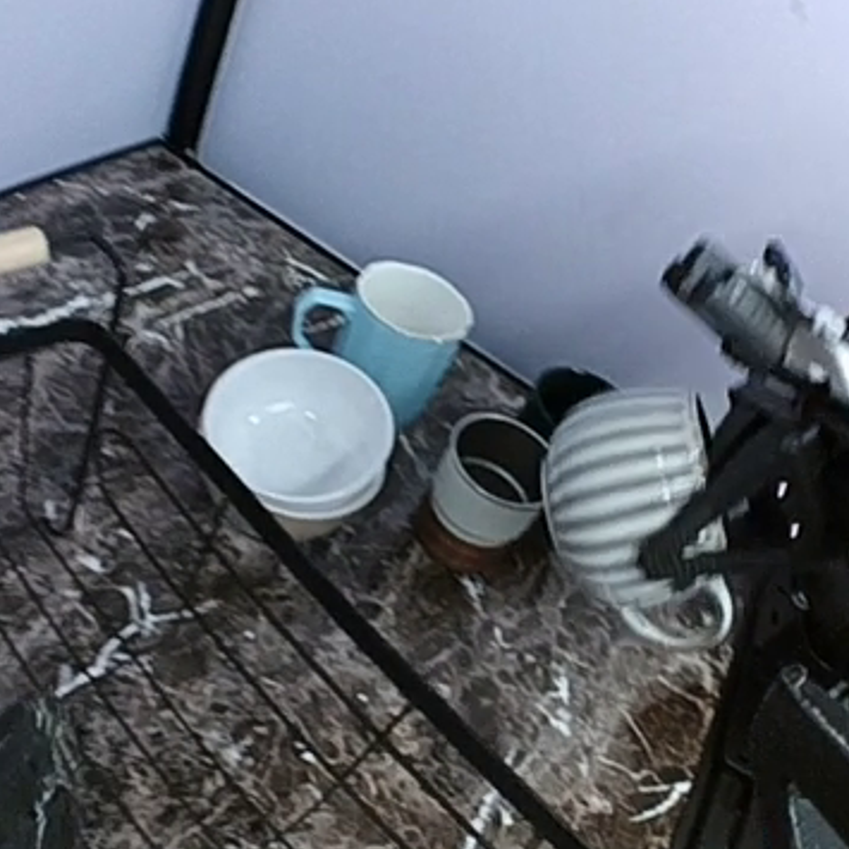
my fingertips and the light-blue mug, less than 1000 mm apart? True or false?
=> True
